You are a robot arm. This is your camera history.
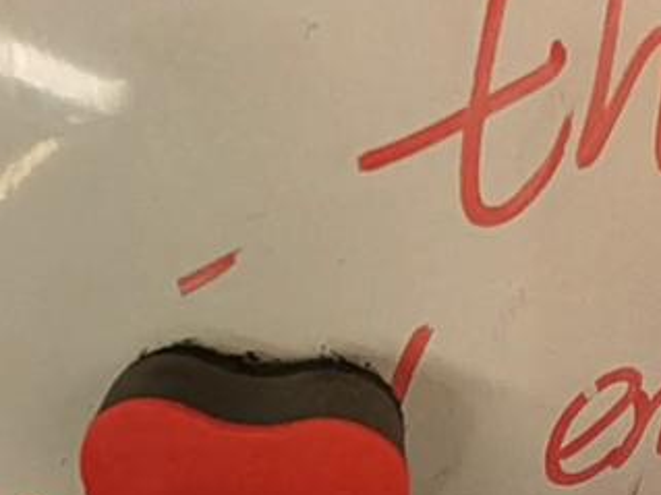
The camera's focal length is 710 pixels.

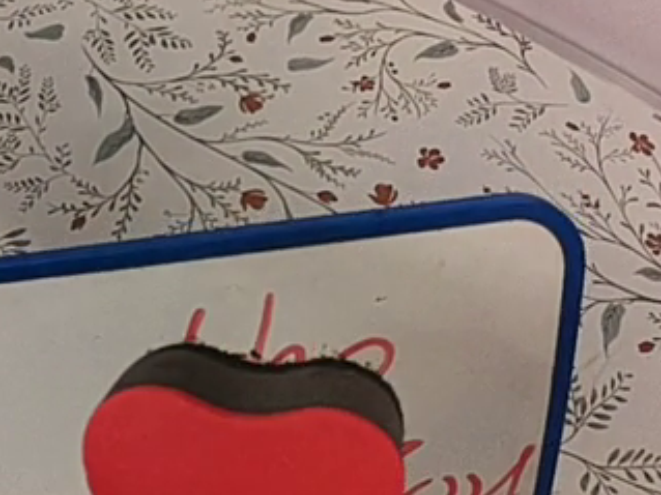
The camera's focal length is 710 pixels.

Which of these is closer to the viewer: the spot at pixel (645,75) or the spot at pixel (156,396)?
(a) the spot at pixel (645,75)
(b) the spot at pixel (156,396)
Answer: b
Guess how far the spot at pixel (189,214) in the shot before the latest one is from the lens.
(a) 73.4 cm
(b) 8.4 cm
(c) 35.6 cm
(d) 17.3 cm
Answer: b
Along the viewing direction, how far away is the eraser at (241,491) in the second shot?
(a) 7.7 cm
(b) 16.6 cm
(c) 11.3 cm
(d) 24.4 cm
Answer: a
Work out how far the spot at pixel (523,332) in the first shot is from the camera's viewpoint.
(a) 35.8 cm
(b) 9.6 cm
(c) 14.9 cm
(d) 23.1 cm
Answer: b
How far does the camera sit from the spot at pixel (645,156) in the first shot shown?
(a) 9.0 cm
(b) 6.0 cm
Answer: a
